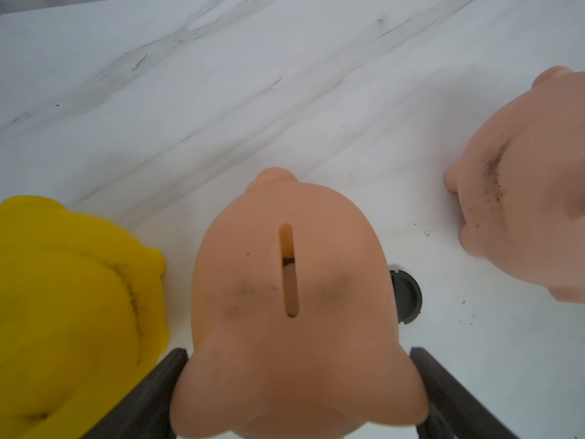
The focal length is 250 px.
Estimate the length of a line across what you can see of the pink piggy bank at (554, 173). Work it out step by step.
Real span ≈ 12.2 cm
Edge pixels: (554, 67), (554, 297)
Span in pixels = 297 − 67 = 230 px
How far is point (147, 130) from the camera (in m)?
0.219
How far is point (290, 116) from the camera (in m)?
0.221
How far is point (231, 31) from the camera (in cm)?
24.3
